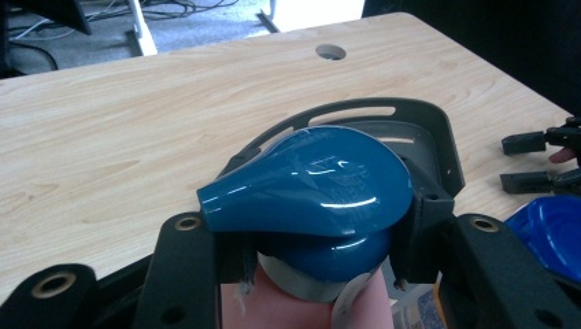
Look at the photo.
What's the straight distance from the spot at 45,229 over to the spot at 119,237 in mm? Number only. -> 62
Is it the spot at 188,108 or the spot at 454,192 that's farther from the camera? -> spot at 188,108
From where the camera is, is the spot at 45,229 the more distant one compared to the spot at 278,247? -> yes
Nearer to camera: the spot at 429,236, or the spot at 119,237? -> spot at 429,236
